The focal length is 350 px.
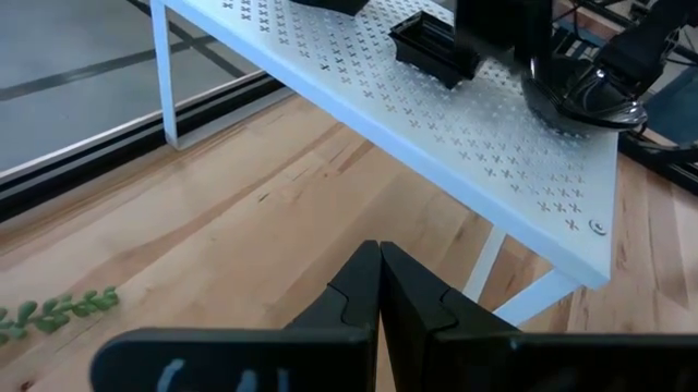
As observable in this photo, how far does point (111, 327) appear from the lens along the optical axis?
0.224m

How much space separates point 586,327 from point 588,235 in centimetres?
22.3

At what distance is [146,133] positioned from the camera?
1.033ft

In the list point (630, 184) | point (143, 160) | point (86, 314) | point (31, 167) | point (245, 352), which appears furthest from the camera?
point (630, 184)

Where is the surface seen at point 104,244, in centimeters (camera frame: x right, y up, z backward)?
(-18.1, -3.3, -25.6)

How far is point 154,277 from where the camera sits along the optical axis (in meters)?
0.252

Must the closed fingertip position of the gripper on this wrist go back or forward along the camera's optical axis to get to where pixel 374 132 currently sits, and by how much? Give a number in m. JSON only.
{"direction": "forward", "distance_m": 0.079}

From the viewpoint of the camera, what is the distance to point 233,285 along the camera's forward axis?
265mm

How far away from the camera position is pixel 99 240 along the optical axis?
25.7 cm

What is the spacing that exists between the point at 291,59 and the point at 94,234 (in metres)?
0.197

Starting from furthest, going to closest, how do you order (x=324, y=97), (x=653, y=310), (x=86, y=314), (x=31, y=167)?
(x=653, y=310)
(x=31, y=167)
(x=86, y=314)
(x=324, y=97)

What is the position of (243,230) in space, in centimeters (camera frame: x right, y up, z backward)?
(-9.1, -2.6, -29.8)

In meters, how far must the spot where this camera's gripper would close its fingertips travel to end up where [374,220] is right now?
0.239

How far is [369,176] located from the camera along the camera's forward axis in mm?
385

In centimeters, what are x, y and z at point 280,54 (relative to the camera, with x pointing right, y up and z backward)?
(-4.1, 8.3, -20.3)

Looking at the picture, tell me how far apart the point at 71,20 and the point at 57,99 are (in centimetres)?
63.4

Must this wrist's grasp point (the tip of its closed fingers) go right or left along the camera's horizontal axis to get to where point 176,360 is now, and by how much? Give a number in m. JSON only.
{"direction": "left", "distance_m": 0.027}

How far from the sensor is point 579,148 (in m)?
0.235

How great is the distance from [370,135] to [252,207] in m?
0.164

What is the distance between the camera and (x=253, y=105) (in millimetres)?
405

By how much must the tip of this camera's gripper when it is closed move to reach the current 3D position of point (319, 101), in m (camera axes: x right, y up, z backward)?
(-0.028, 0.074, -0.089)

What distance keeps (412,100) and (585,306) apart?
299mm

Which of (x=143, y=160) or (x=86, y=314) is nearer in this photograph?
(x=86, y=314)

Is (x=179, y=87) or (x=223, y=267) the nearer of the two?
(x=223, y=267)

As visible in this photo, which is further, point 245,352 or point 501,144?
point 501,144

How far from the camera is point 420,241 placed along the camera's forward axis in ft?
1.141

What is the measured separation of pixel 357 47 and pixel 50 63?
185.8 cm
